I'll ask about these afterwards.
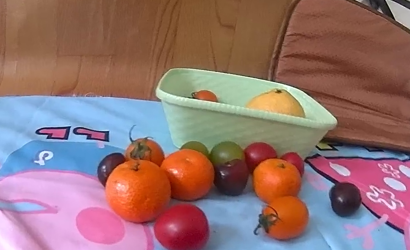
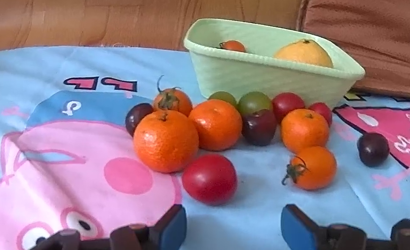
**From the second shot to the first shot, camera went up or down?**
up

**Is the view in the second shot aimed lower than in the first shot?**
yes

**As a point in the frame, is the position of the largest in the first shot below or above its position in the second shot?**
below

